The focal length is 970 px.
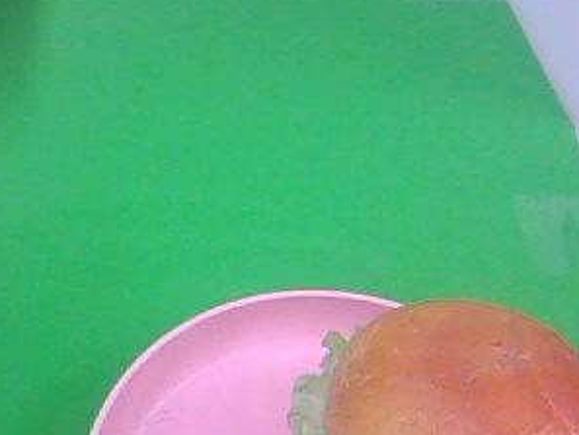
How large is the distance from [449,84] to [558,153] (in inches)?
2.98

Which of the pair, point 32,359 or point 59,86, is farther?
point 59,86

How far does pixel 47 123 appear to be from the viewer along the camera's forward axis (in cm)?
52.3

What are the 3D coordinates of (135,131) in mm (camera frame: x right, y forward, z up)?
(-84, 527, 47)

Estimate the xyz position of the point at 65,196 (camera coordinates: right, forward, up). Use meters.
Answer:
(-0.113, 0.486, 0.011)

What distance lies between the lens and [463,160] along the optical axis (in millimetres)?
535

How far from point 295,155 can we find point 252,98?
52 millimetres

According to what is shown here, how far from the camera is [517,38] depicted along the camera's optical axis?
62.5 centimetres

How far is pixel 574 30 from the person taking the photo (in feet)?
1.97

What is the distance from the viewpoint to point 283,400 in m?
0.41

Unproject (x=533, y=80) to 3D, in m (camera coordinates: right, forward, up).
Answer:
(0.140, 0.593, 0.079)

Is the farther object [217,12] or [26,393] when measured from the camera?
[217,12]

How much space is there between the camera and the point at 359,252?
0.48 metres

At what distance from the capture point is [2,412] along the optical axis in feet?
1.28

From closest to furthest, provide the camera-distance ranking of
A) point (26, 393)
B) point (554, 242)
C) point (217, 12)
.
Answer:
point (26, 393) < point (554, 242) < point (217, 12)

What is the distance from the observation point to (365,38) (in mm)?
610

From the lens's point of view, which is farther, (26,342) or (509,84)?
(509,84)

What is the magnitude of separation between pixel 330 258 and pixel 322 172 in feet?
0.20

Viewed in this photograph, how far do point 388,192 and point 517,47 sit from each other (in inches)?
6.35

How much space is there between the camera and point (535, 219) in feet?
1.67

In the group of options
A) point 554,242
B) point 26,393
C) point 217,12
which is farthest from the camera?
point 217,12

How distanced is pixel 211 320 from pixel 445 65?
256 mm

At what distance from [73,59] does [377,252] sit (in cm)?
21.9
